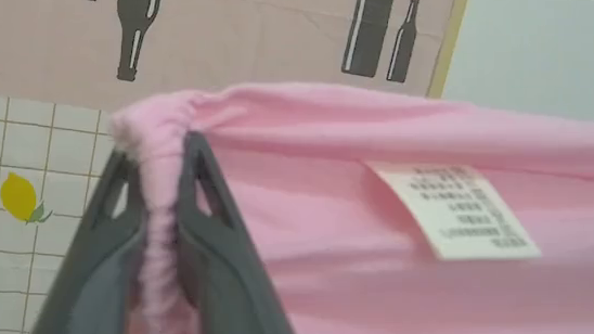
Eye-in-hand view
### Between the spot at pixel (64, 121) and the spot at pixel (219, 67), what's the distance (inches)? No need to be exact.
~7 in

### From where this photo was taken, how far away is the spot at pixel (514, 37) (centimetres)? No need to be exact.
I'd estimate 98 cm.

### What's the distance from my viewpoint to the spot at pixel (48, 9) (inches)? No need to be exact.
Around 20 in.

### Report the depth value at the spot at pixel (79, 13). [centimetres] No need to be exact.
Depth: 51 cm.

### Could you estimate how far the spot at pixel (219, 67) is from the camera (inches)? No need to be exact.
Looks like 24 in.

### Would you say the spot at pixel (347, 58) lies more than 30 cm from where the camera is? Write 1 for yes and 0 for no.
1

